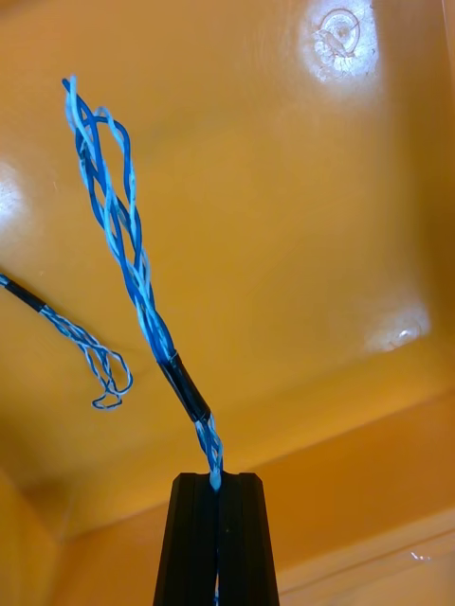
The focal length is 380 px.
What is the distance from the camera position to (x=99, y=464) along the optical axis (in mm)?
228

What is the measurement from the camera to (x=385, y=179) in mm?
185

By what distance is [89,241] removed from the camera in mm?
180

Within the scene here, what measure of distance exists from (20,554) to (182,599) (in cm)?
20.1

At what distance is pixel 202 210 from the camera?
0.593 ft

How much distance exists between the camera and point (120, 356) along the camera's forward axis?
20.2 centimetres

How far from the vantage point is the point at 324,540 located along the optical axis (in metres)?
0.191

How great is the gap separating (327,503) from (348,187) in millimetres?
171

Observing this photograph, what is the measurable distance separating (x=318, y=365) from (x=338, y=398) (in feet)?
0.095

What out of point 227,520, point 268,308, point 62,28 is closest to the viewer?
point 227,520

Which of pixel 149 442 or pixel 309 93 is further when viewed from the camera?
pixel 149 442

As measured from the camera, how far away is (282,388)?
0.727 feet

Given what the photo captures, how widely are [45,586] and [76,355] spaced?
0.146m

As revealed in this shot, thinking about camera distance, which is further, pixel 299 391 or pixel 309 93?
pixel 299 391

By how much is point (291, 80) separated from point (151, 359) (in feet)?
0.501

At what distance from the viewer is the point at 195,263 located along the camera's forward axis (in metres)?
0.189

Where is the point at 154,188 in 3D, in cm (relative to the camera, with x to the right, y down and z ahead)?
(-3.1, -5.3, 17.5)

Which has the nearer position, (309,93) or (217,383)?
(309,93)

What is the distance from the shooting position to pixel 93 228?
0.178 meters

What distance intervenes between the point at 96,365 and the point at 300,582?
154mm

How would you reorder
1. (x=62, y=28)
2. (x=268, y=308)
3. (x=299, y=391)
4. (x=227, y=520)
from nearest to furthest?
(x=227, y=520) → (x=62, y=28) → (x=268, y=308) → (x=299, y=391)

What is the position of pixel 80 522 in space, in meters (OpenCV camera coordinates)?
(-0.092, 0.145, 0.244)

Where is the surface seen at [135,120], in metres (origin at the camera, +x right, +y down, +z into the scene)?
(-0.037, -0.080, 0.164)
